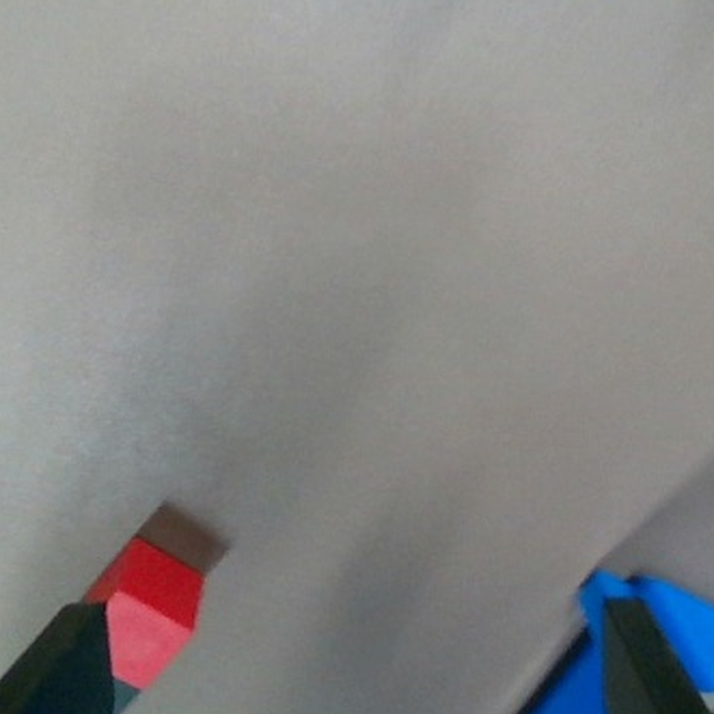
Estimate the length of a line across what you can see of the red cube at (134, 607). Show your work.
Physical span ≈ 4.3 cm
Endpoints: (99, 579), (182, 644)
Apparent span = √((182 − 99)² + (644 − 579)²) = 105 px
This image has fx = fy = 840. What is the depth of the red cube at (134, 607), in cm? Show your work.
Distance = focal length × physical span / apparent span = 840 × 4.3 / 105 = 34.4 cm
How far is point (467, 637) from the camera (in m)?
0.378
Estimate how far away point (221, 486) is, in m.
0.344
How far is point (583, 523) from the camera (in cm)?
36.3
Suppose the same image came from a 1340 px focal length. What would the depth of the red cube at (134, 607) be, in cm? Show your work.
Distance = focal length × physical span / apparent span = 1340 × 4.3 / 105 = 54.9 cm
